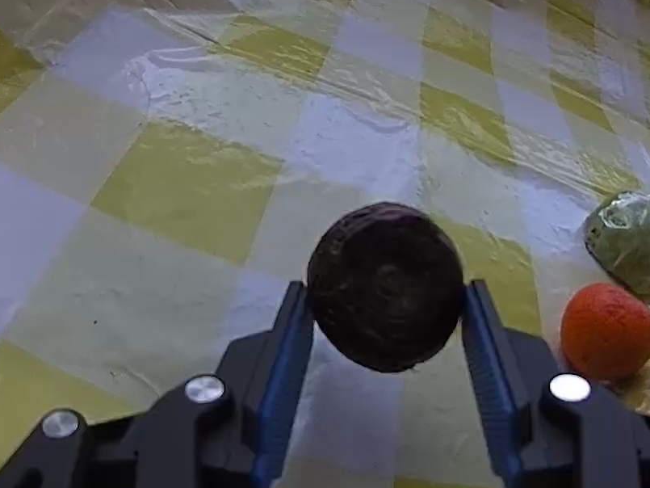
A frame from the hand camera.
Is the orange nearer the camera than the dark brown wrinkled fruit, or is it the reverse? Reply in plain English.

For the orange versus the dark brown wrinkled fruit, closer to the camera is the dark brown wrinkled fruit.

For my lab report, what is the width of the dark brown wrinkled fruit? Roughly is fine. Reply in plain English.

The estimated width of the dark brown wrinkled fruit is 4 cm.

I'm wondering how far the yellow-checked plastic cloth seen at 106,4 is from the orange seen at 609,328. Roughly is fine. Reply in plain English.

Taking depth into account, the orange seen at 609,328 and the yellow-checked plastic cloth seen at 106,4 are 26 cm apart.

